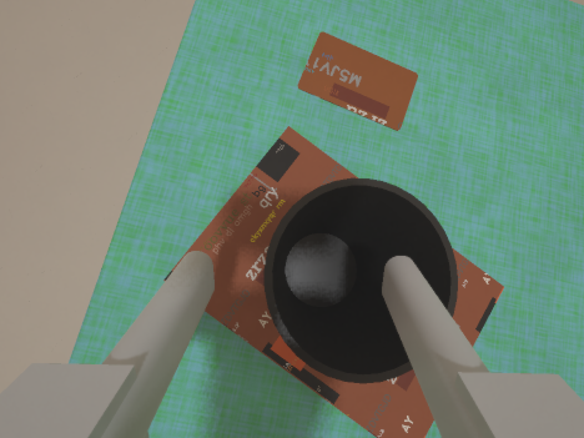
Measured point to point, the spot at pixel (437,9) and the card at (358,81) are 4 in apart.
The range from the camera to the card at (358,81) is 9 in.
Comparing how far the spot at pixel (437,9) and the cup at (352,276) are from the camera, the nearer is the cup at (352,276).
